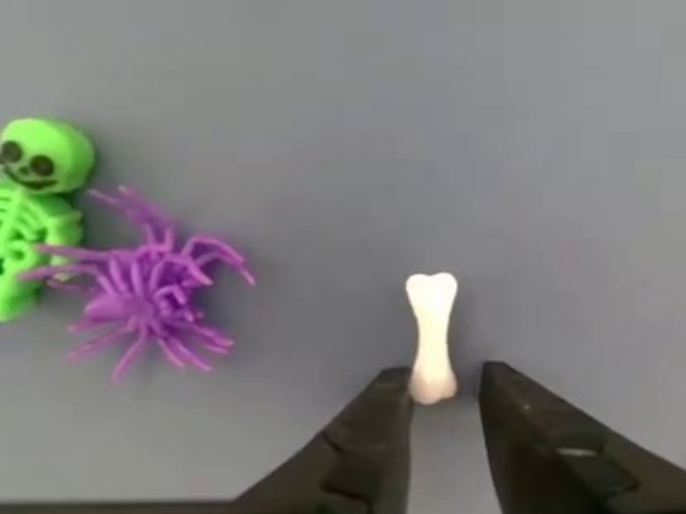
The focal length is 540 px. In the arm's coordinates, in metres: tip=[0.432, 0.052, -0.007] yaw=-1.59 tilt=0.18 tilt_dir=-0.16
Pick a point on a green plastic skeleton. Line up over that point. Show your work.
Green plastic skeleton: pixel (14, 215)
Spot straight below the gripper: (450, 389)
Error right in the image: about -0.072 m
Error up in the image: about 0.036 m
Image right, in the arm's axes = (cos(yaw), sin(yaw)) = (cos(-1.59), sin(-1.59)) = (-0.019, -1.000)
Image up, in the arm's axes = (-sin(yaw), cos(yaw)) = (1.000, -0.019)
Move = error right * image right + error up * image up = -0.072 * (-0.019, -1.000) + 0.036 * (1.000, -0.019) = (0.037, 0.071) m
Target = tip + move = (0.432, 0.052) + (0.037, 0.071) = (0.469, 0.123) m
Length of the move = sqrt(0.037^2 + 0.071^2) = 0.080 m
Lined up to begin with (within 0.02 m)? 0.080 >= 0.02, so no
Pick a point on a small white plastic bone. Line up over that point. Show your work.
Small white plastic bone: pixel (432, 336)
Spot straight below the gripper: (450, 389)
Error right in the image: about -0.005 m
Error up in the image: about 0.013 m
Image right, in the arm's axes = (cos(yaw), sin(yaw)) = (cos(-1.59), sin(-1.59)) = (-0.019, -1.000)
Image up, in the arm's axes = (-sin(yaw), cos(yaw)) = (1.000, -0.019)
Move = error right * image right + error up * image up = -0.005 * (-0.019, -1.000) + 0.013 * (1.000, -0.019) = (0.013, 0.005) m
Target = tip + move = (0.432, 0.052) + (0.013, 0.005) = (0.445, 0.057) m
Length of the move = sqrt(0.013^2 + 0.005^2) = 0.014 m
Lined up to begin with (within 0.02 m)? 0.014 < 0.02, so yes
